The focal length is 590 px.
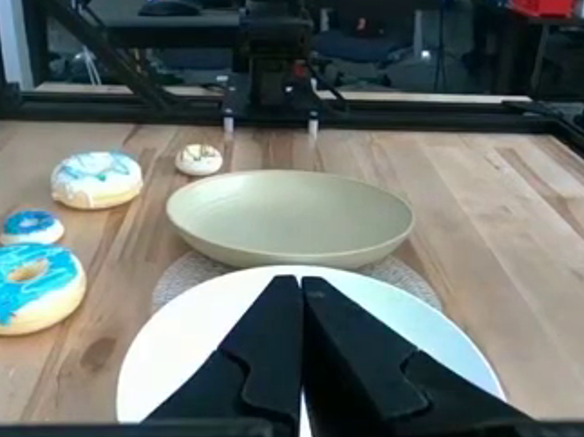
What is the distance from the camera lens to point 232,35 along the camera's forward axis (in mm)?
1169

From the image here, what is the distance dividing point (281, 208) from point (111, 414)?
0.831 ft

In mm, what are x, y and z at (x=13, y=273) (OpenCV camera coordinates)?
(-182, 36, 372)

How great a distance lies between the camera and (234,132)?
737mm

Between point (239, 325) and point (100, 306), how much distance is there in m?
0.341

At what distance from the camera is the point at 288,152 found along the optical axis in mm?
684

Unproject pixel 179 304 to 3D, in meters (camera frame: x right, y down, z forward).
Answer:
(-0.066, 0.050, 0.343)

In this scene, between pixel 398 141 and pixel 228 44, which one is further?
pixel 228 44

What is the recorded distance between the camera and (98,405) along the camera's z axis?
31.6 cm

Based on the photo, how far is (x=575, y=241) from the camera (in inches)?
20.56

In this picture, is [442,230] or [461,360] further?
[442,230]

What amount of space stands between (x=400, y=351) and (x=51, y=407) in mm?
289

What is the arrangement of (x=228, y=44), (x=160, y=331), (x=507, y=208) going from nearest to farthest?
1. (x=160, y=331)
2. (x=507, y=208)
3. (x=228, y=44)

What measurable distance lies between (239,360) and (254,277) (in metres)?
0.302

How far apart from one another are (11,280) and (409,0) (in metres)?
1.194

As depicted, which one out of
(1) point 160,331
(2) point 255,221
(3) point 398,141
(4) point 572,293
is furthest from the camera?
(3) point 398,141

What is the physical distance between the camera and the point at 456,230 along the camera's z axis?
528 mm

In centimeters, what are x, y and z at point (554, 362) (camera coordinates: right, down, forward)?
(15.9, 8.8, 37.5)

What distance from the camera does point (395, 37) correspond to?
3006mm

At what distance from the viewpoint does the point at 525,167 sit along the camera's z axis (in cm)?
67.6

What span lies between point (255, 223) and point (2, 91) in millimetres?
457

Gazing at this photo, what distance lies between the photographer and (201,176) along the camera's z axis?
61.1cm
